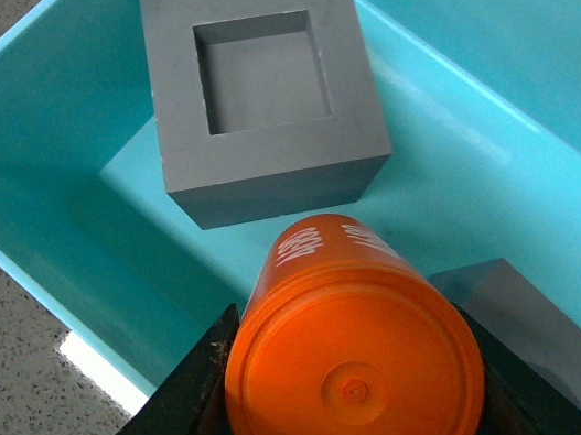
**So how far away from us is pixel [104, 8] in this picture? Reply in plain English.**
Relative to the camera, pixel [104, 8] sits at a depth of 17.6cm.

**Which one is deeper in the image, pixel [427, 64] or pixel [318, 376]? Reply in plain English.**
Looking at pixel [318, 376] and pixel [427, 64], the one further back is pixel [427, 64].

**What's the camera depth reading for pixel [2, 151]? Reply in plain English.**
From the lens, pixel [2, 151] is about 18.1cm away.

